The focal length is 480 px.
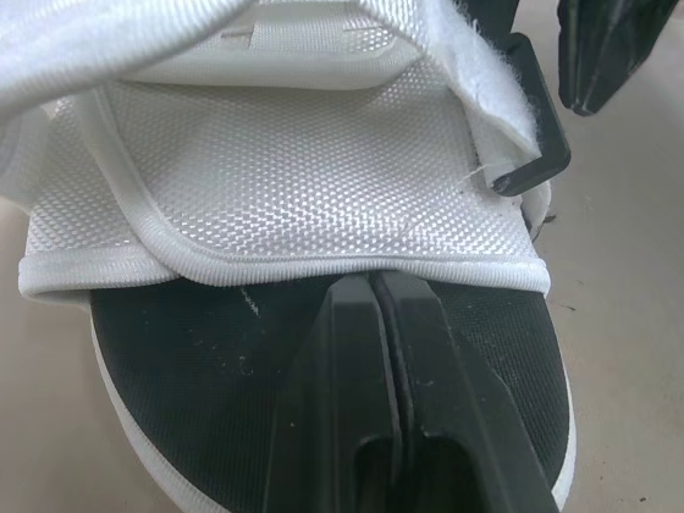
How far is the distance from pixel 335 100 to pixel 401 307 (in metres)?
0.058

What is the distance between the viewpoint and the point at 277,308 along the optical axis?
95mm

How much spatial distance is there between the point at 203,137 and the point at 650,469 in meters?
0.116

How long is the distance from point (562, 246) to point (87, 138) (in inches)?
4.58

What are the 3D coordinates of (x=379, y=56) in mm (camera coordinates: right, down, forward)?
(8, -45, 109)

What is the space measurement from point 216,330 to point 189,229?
0.81 inches

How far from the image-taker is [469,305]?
103mm

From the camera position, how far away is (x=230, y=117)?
4.17 inches

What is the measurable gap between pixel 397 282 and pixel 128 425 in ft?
0.197

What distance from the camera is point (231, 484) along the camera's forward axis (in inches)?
3.25

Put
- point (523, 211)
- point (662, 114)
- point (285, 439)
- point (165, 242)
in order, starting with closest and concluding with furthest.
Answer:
point (285, 439) → point (165, 242) → point (523, 211) → point (662, 114)

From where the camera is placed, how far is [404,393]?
0.193ft

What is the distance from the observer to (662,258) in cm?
12.8

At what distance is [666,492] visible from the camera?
91mm

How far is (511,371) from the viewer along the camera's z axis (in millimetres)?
100

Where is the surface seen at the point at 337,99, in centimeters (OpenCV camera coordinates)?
(-0.1, -3.6, 10.9)

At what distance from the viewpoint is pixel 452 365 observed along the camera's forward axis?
62 mm

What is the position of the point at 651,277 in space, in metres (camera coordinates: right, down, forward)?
(0.080, 0.006, 0.123)

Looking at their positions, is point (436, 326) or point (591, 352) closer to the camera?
point (436, 326)

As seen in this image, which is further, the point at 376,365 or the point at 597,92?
the point at 597,92

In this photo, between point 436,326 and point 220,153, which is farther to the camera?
point 220,153

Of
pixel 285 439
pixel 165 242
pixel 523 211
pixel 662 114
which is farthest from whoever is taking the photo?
pixel 662 114

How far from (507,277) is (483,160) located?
0.029m
